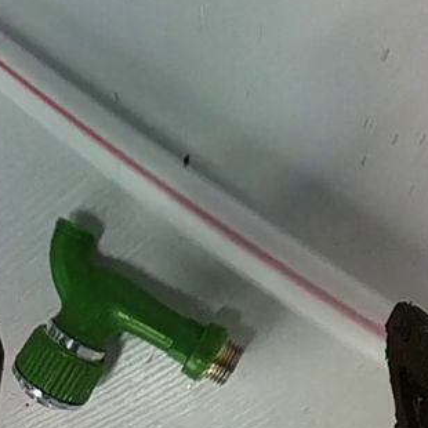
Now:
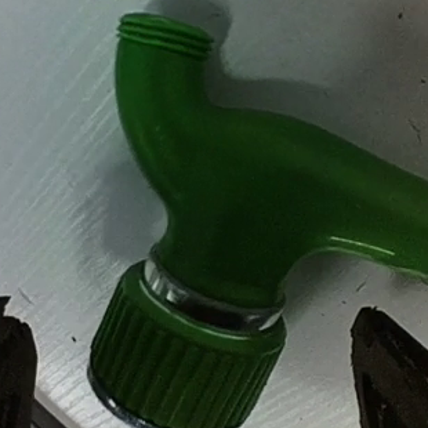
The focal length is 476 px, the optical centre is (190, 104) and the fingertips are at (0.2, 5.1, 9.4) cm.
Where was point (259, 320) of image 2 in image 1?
[95, 355]
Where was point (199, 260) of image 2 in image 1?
[73, 325]
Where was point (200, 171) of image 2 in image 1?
[78, 289]
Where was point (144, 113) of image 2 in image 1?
[59, 262]
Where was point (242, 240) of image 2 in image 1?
[92, 320]
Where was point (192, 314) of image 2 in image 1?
[67, 346]
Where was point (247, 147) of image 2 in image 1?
[98, 282]
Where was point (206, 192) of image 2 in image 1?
[79, 298]
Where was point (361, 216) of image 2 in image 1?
[142, 320]
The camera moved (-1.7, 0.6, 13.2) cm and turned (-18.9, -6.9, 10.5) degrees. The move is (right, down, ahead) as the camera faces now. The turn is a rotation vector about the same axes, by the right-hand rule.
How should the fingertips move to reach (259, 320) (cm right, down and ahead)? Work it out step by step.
Same point in image 1: (95, 355)
Lens distortion: too large to triangulate
Estimated depth ~ 7.9 cm
Right of the camera ~ 1.2 cm
Down from the camera ~ 3.9 cm
Offset = (right, down, depth) - fingertips = (1.2, 3.9, 7.9) - (0.2, 5.1, 9.4) = (1.0, -1.2, -1.5) cm
Between the fingers? maybe
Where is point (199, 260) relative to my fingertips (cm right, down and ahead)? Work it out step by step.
Same point in image 1: (73, 325)
Lens distortion: too large to triangulate
Estimated depth ~ 8.0 cm
Right of the camera = (x - centre x) * depth / focal length = (199 - 190) * 8.0 / 476 = 0.2 cm
Down from the camera = (y - centre y) * depth / focal length = (260 - 104) * 8.0 / 476 = 2.6 cm
Offset = (right, down, depth) - fingertips = (0.2, 2.6, 8.0) - (0.2, 5.1, 9.4) = (0.0, -2.5, -1.4) cm
Between the fingers? no
